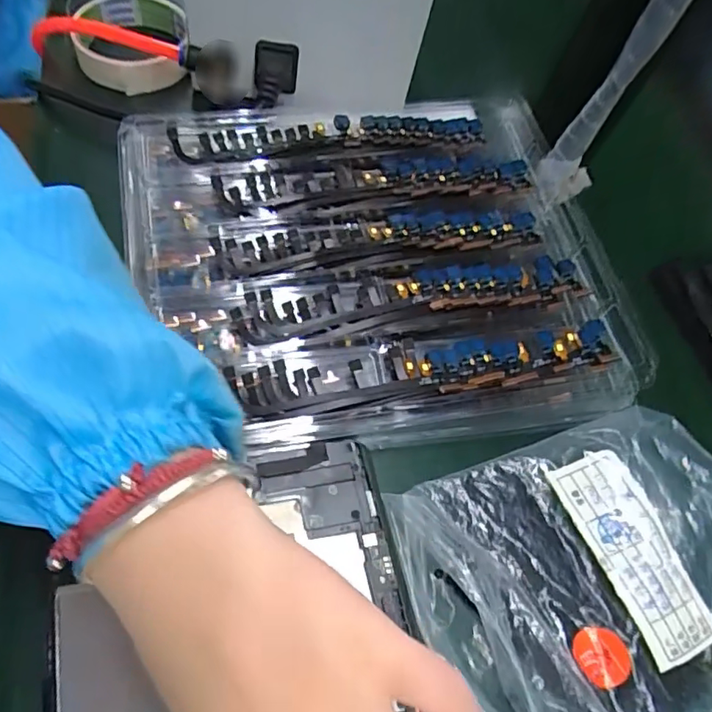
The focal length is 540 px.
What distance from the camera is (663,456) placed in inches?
11.25

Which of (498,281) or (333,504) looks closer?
(333,504)

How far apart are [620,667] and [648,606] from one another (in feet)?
0.098

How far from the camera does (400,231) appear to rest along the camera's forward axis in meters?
0.328

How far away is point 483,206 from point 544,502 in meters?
0.176

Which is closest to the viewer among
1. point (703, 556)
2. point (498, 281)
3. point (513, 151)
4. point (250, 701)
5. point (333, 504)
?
point (250, 701)

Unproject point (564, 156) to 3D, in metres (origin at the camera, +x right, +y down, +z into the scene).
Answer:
(0.127, -0.122, 0.370)

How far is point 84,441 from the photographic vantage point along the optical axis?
0.137 m

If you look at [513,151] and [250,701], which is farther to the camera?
[513,151]

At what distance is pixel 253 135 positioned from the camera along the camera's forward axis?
35.1cm

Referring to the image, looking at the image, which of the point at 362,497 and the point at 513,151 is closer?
the point at 362,497

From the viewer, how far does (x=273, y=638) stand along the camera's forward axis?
0.137 meters

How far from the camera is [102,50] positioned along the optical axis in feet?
1.225

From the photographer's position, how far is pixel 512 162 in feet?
1.190

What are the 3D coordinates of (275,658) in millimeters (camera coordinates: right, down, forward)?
(-22, 81, 136)

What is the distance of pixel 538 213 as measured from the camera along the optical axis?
35.0 cm

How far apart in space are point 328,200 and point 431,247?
6.6 cm

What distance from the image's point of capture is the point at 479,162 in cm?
36.1

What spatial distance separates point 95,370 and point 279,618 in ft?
0.271

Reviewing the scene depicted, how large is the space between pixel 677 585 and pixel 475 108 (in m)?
0.309

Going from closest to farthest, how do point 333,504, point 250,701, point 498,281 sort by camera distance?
1. point 250,701
2. point 333,504
3. point 498,281

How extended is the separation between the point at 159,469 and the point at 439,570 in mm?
169

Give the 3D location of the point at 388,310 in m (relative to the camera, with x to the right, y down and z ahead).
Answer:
(0.016, -0.023, 0.301)
